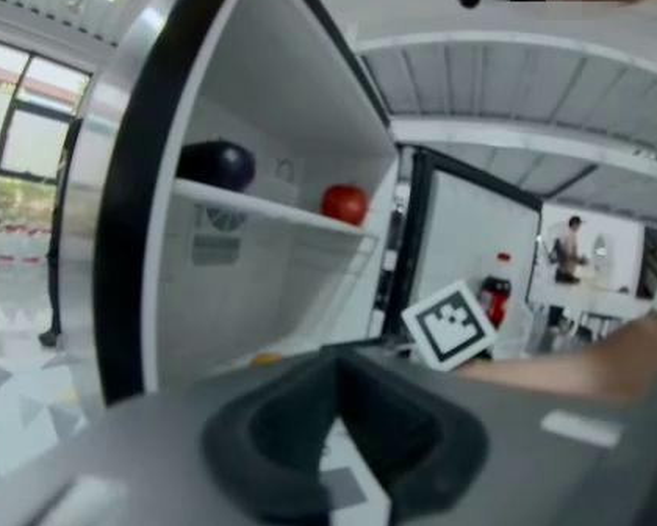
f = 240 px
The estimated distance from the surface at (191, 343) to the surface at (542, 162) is 102.8 cm.
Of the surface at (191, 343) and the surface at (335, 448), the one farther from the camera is the surface at (191, 343).
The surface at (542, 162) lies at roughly 55.5 cm from the camera.
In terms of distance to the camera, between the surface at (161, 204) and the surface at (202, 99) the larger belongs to the surface at (202, 99).
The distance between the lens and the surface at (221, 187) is 14.7 cm.
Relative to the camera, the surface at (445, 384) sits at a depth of 7.2 cm.
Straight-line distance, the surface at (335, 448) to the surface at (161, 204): 36.4 cm.
